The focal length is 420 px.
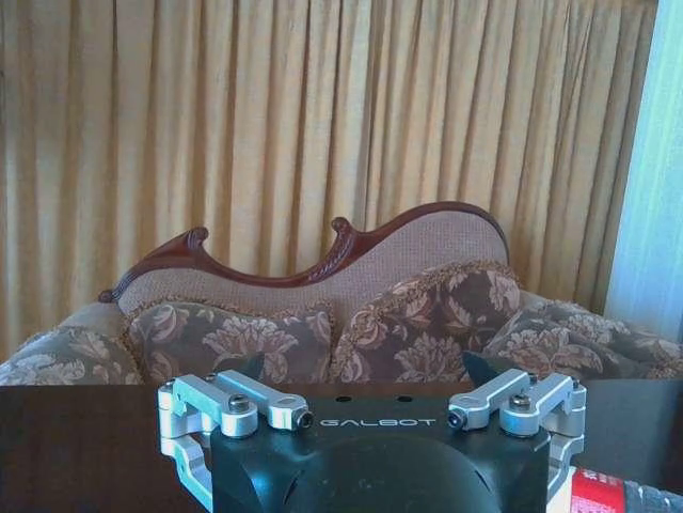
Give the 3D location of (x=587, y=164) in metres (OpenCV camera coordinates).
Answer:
(1.482, -0.589, 2.528)

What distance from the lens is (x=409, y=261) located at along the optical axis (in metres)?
1.730

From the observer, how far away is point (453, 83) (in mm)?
2291

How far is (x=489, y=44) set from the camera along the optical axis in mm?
2304

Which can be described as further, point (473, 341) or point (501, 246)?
point (501, 246)

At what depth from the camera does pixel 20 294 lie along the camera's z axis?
191.1cm

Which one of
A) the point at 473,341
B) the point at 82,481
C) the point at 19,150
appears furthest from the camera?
the point at 19,150

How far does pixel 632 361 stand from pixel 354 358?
82.3 centimetres

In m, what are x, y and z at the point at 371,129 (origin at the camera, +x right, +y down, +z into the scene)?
(0.152, -0.687, 2.196)

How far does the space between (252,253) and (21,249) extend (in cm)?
102.4

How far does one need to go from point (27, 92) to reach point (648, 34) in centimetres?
323.7

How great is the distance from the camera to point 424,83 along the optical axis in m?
2.259

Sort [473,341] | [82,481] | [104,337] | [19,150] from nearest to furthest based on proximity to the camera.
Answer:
[82,481] → [104,337] → [473,341] → [19,150]

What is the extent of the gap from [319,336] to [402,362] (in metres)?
0.310

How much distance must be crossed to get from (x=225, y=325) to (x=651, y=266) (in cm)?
196.2

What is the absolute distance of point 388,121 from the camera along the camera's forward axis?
7.288ft

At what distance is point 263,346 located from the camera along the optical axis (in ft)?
4.661

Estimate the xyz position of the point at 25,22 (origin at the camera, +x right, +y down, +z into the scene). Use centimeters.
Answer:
(-134.4, -100.8, 177.5)

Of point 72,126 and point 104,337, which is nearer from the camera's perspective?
point 104,337

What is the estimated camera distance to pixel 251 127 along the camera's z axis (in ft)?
6.716

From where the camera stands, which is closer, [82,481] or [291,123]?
[82,481]

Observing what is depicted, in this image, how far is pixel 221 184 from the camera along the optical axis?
2067mm

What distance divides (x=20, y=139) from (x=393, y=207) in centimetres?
179.0
